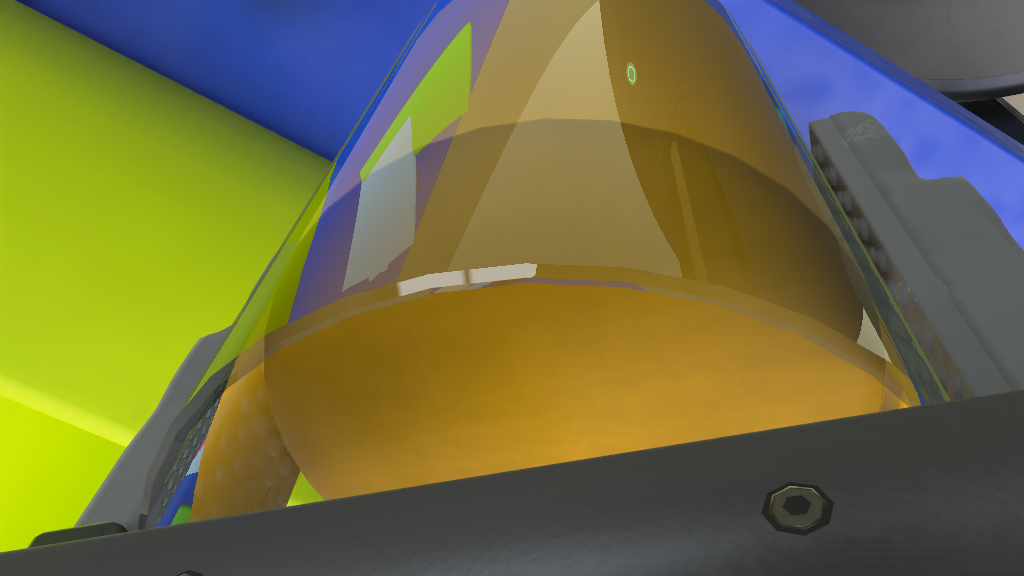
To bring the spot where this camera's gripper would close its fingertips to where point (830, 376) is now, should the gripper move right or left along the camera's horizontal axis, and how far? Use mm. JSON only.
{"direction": "right", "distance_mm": 34}

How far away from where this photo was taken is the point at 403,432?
0.410 ft

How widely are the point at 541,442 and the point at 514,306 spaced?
0.080 ft

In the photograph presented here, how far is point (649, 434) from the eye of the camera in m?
0.122

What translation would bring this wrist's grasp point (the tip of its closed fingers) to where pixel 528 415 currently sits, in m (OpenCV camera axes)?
(-0.007, 0.030, -0.034)

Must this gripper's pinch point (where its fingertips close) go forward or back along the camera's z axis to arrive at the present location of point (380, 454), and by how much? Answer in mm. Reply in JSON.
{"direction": "back", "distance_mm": 28}

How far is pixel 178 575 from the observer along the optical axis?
0.072 meters

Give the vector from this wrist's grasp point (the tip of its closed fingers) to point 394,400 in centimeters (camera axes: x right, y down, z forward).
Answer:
(-2.7, 2.8, -3.4)

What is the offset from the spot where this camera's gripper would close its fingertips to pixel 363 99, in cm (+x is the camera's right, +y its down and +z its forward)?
(-6.1, -5.4, 13.4)

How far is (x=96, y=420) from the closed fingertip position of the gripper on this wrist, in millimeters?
106

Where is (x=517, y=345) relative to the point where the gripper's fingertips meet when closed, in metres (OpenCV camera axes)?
(-0.009, 0.019, -0.041)

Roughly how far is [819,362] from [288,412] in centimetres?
7.6

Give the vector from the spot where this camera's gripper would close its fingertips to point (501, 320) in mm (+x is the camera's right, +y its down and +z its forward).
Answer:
(-11, 16, -43)

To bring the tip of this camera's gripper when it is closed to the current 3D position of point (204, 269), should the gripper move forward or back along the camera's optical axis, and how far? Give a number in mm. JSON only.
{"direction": "forward", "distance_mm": 68}

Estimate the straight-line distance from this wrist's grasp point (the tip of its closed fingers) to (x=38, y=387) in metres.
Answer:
0.114

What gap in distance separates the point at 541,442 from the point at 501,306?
0.025 m

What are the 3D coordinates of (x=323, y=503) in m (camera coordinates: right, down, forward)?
(-0.017, 0.019, 0.074)

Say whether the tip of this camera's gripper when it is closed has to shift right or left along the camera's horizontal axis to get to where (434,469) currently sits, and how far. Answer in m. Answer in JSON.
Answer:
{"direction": "left", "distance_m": 0.022}

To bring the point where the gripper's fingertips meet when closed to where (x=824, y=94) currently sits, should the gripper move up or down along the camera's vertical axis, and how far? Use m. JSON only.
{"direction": "up", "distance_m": 0.053}

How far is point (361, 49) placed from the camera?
28.0 cm
